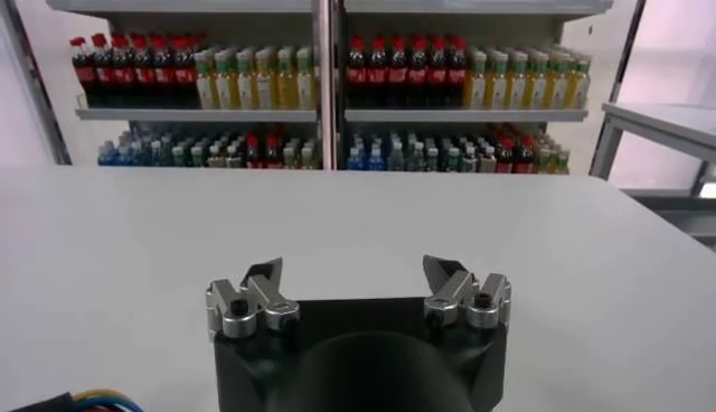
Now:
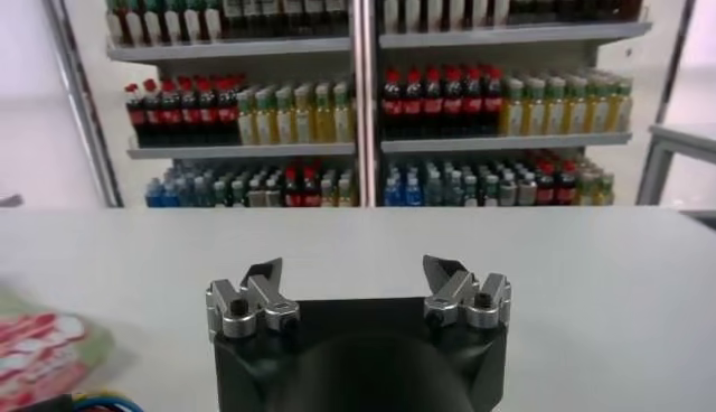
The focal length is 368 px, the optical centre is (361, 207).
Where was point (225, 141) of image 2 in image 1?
[182, 104]
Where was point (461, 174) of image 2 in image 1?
[424, 145]
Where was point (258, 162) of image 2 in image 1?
[219, 128]
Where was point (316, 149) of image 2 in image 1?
[277, 116]
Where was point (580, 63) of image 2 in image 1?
[544, 38]
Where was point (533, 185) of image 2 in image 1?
[493, 159]
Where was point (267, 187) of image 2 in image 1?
[228, 154]
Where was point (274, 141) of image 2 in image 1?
[235, 106]
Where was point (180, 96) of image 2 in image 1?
[133, 54]
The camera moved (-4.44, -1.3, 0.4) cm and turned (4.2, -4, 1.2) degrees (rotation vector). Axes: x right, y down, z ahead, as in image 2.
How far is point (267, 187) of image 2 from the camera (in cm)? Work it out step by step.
Same point in image 1: (228, 154)
Lens distortion: small
Without the rotation = (228, 154) rotated by (-4.2, 4, -1.2) degrees = (256, 185)
Shift in x = 256 - 267 = -11 px
Pixels from centre = 256 - 361 = -105 px
Depth = (focal length · move right - pixels from centre · move ahead) / shift = (368 · (-4.44) - (-105) · 0.4) / (-11) = (-1633.92 - (-42)) / (-11) = -1591.92 / (-11) = 144.7 cm
